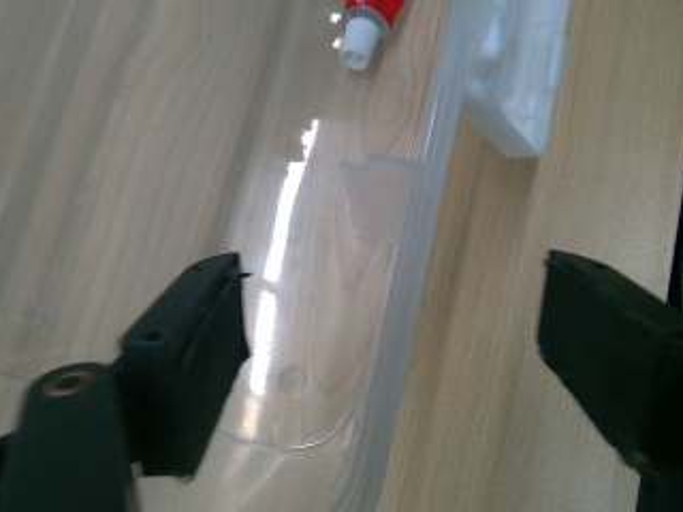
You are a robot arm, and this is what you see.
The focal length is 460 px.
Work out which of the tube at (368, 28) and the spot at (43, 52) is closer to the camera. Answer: the tube at (368, 28)
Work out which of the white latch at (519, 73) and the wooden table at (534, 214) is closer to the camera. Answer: the white latch
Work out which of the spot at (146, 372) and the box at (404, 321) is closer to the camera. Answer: the spot at (146, 372)
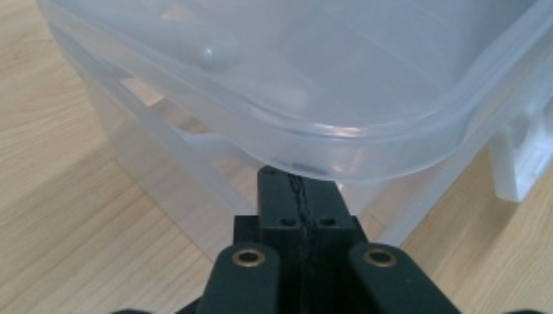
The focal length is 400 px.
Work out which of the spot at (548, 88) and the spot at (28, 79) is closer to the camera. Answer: the spot at (548, 88)
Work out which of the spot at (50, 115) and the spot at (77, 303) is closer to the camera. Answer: the spot at (77, 303)
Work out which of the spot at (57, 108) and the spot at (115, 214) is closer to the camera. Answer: the spot at (115, 214)
